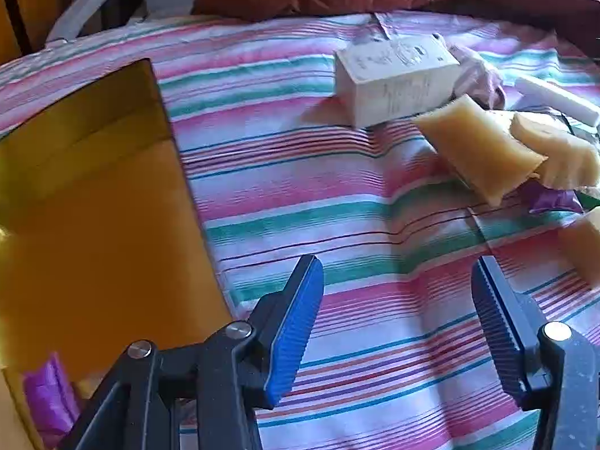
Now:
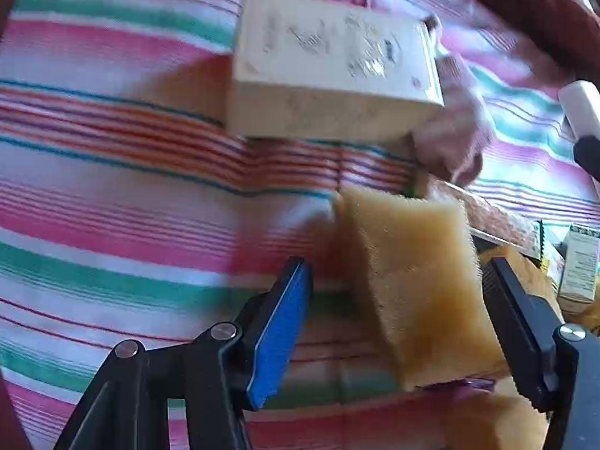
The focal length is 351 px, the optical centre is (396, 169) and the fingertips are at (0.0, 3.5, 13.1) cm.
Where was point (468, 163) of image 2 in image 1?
[493, 95]
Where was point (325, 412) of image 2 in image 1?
[477, 249]
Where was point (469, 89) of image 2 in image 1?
[472, 57]
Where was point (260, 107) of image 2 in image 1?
[370, 99]
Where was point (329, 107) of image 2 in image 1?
[405, 88]
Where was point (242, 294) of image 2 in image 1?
[397, 200]
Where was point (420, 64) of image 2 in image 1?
[438, 51]
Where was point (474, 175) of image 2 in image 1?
[503, 102]
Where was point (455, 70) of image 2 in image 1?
[461, 51]
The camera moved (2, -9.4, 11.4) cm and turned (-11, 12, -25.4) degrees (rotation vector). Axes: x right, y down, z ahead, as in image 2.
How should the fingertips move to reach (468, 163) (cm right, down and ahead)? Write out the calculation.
Match in image 1: (493, 95)
Lens distortion: small
Without the rotation = (493, 95) rotated by (11, -12, 25.4) degrees = (459, 62)
Disparity in y = 62 - 163 = -101 px
Pixels from centre = 62 - 169 = -107 px
Depth = (focal length × move down - pixels from centre × move ahead) / disparity = (351 × (-9.4) - (-107) × 11.4) / (-101) = (-3299.4 - (-1219.8)) / (-101) = -2079.6 / (-101) = 20.6 cm
Right of the camera = (x - centre x) × depth / focal length = (468 - 396) × 20.6 / 351 = 4.2 cm
Down from the camera = (y - centre y) × depth / focal length = (163 - 169) × 20.6 / 351 = -0.4 cm
From the fingertips = (right, down, depth) - fingertips = (4.2, -0.4, 20.6) - (0.0, 3.5, 13.1) = (4.2, -3.9, 7.5) cm
Between the fingers? no
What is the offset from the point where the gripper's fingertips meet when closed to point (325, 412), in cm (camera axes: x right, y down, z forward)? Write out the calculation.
Match in image 1: (477, 249)
Lens distortion: too large to triangulate
Depth by eye ≈ 13.3 cm
Right of the camera ≈ -3.3 cm
Down from the camera ≈ 11.3 cm
From the fingertips = (right, down, depth) - fingertips = (-3.3, 11.3, 13.3) - (0.0, 3.5, 13.1) = (-3.3, 7.8, 0.2) cm
Between the fingers? no
